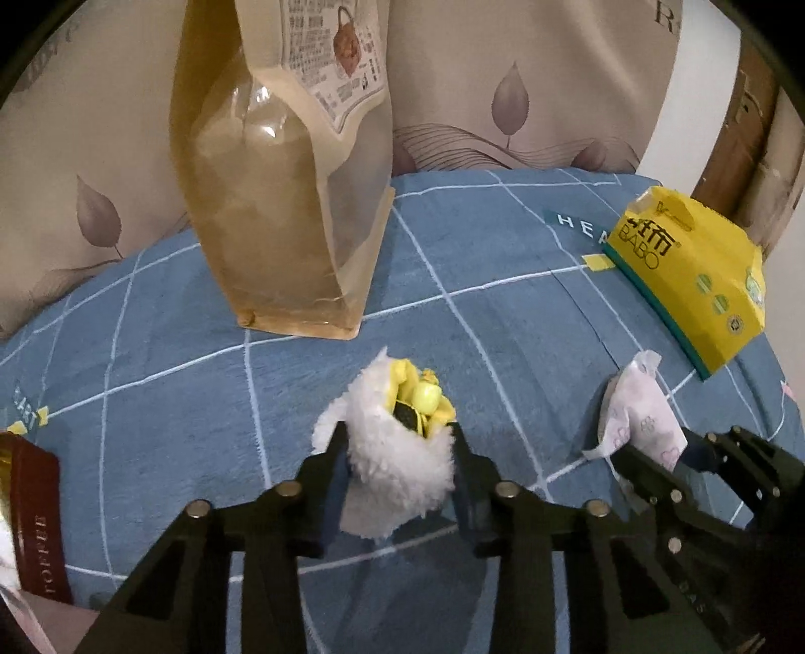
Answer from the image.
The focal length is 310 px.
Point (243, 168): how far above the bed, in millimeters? about 101 millimeters
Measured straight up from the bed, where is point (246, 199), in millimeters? about 87 millimeters
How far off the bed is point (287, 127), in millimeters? about 115 millimeters
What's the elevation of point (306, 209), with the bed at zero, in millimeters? about 83 millimeters
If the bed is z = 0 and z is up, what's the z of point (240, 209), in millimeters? about 83 millimeters
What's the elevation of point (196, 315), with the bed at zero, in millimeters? about 0 millimeters
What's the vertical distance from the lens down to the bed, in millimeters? about 142 millimeters
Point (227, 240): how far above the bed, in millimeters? about 67 millimeters
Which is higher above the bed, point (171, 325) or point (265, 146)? point (265, 146)
